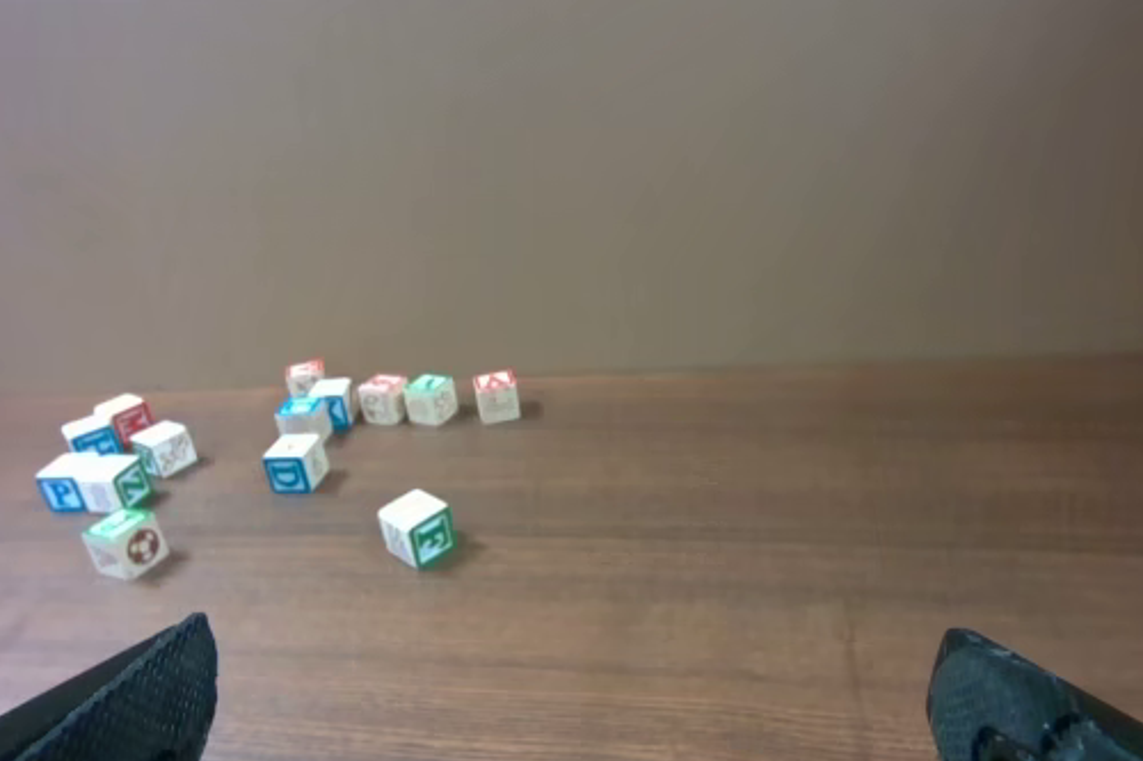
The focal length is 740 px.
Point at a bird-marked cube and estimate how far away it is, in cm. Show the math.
Position in the image: (298, 453)
Opposite edges: (264, 463), (328, 463)
Apparent size = 328 - 264 = 64 px
Physical size ≈ 4.2 cm
Depth = focal length · physical size / apparent size = 740 · 4.2 / 64 = 48.6 cm
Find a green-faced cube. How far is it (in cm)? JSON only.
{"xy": [115, 485], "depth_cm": 50.0}
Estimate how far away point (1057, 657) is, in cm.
32.4
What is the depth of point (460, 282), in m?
0.633
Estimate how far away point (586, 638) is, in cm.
36.4
